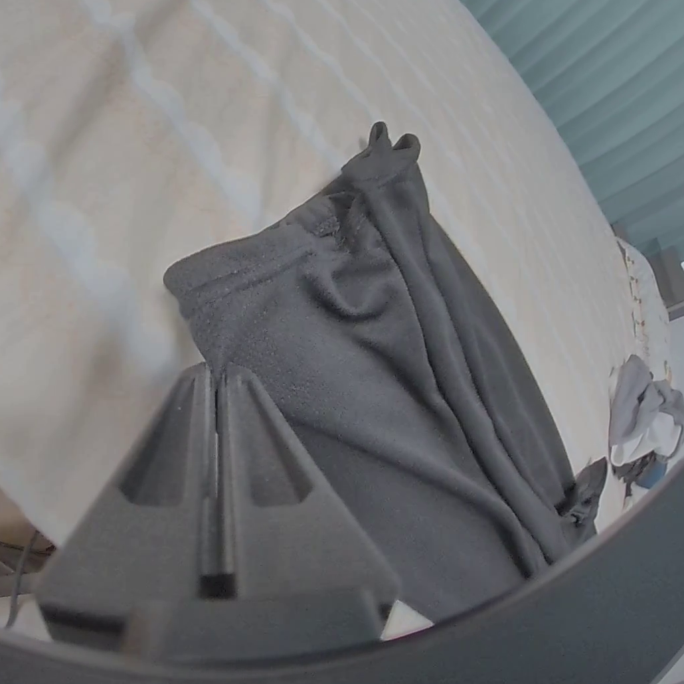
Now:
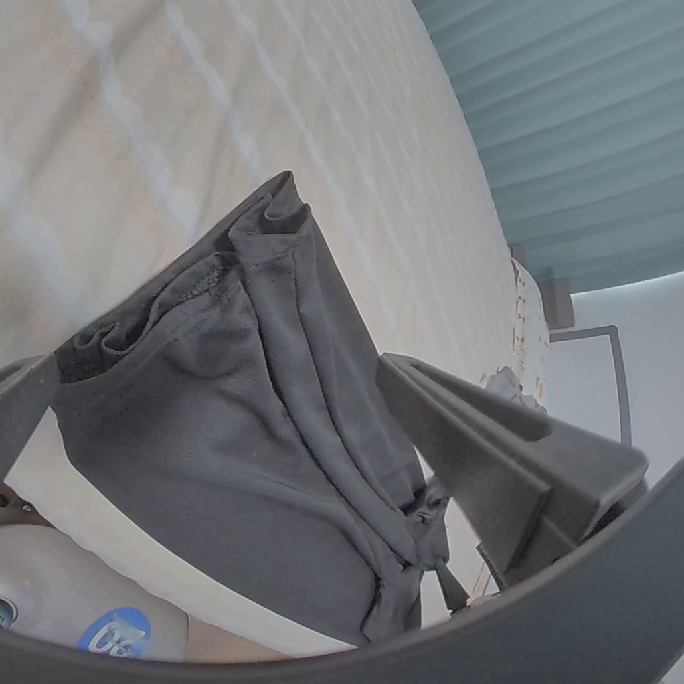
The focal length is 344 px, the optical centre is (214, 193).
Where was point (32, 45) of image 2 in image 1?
[53, 39]
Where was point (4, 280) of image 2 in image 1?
[25, 275]
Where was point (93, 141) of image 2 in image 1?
[127, 122]
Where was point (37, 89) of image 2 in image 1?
[60, 76]
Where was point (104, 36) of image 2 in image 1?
[129, 26]
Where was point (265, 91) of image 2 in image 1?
[315, 68]
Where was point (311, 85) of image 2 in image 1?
[364, 63]
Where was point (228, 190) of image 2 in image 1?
[293, 168]
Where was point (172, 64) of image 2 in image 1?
[207, 47]
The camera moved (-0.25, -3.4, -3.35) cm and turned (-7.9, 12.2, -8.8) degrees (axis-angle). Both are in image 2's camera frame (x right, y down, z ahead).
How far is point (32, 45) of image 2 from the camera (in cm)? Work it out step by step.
Match in image 1: (53, 39)
Lens distortion: too large to triangulate
Estimated depth: about 15.6 cm
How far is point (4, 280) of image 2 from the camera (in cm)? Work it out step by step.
Match in image 1: (25, 275)
Lens distortion: too large to triangulate
Estimated depth: about 12.8 cm
